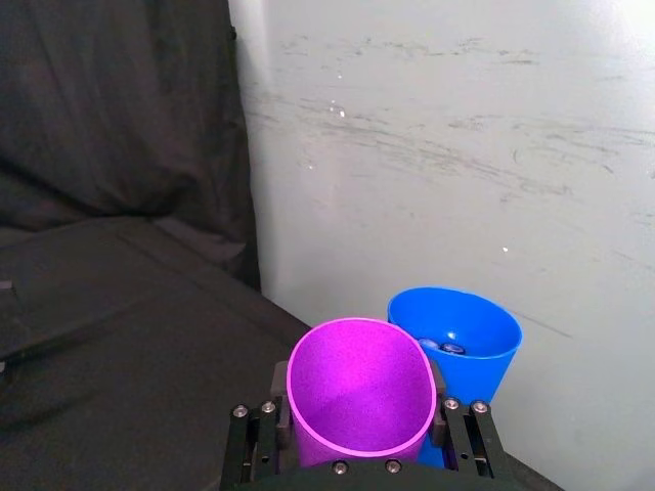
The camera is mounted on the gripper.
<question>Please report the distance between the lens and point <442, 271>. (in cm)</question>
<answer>The distance between the camera and point <442, 271> comes out to 64.8 centimetres.</answer>
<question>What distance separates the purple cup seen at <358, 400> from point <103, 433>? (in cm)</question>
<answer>A straight line from the purple cup seen at <358, 400> to point <103, 433> would be 27.8 centimetres long.</answer>
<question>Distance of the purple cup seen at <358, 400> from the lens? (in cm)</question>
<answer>In this image, the depth of the purple cup seen at <358, 400> is roughly 17.5 centimetres.</answer>
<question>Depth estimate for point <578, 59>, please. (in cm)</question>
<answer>Relative to the camera, point <578, 59> sits at a depth of 42.4 centimetres.</answer>
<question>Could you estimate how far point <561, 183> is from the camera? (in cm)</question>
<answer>The depth of point <561, 183> is 47.6 centimetres.</answer>
